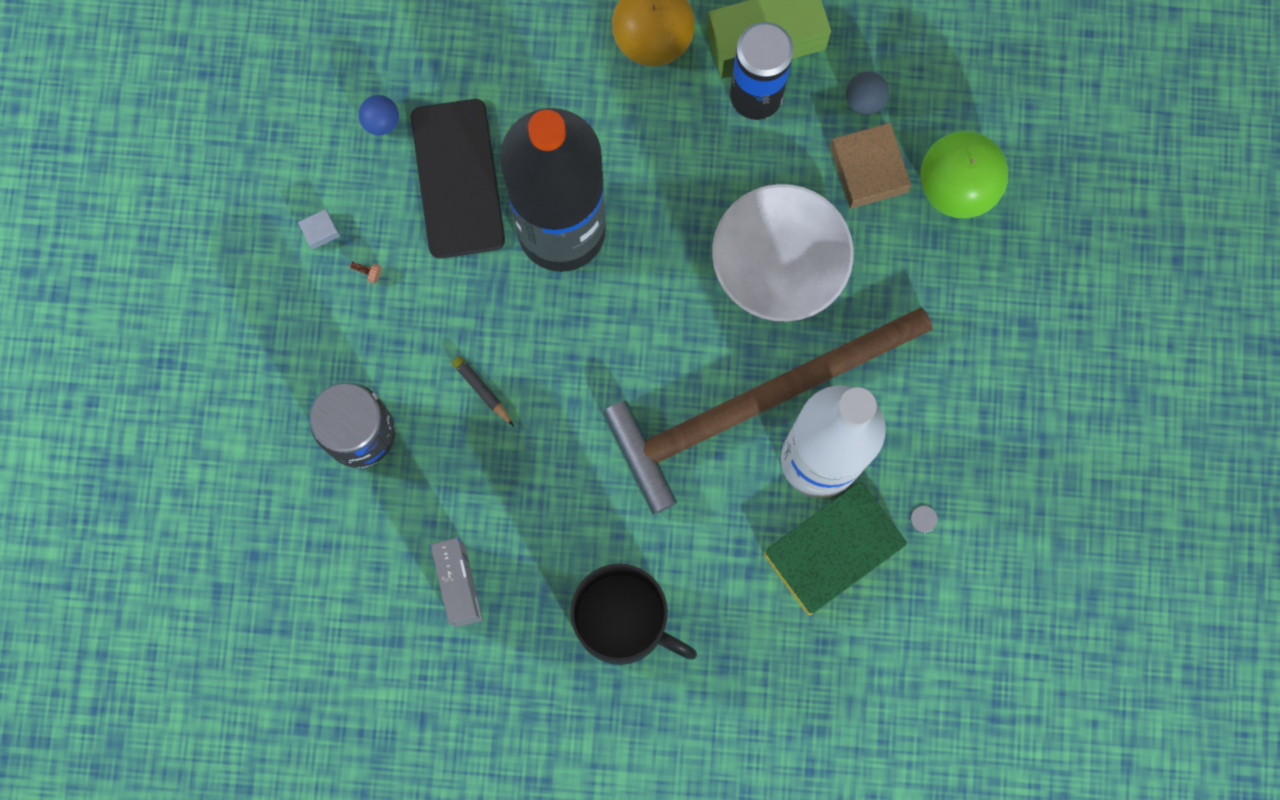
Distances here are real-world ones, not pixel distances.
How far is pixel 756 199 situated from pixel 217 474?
588mm

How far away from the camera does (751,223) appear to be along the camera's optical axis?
178.4cm

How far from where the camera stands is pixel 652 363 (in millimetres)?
1768

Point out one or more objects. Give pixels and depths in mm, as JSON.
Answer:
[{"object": "can", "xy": [761, 70], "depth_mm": 1681}, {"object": "box", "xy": [870, 165], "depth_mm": 1777}]

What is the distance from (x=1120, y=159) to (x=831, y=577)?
515 millimetres

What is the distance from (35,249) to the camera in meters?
1.787

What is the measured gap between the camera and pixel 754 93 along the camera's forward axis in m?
1.734

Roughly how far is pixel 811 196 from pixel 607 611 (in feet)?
1.473

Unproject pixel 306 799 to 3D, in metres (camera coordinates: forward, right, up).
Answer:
(1.695, -0.312, -0.374)

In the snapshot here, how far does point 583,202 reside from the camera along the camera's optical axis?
5.185 ft

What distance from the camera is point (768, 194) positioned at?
177.3cm

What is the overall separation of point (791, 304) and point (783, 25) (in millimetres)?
274

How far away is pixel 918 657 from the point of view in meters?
1.719

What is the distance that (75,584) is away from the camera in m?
1.729

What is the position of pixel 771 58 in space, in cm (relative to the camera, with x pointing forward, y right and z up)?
(168.3, 12.2, 31.8)
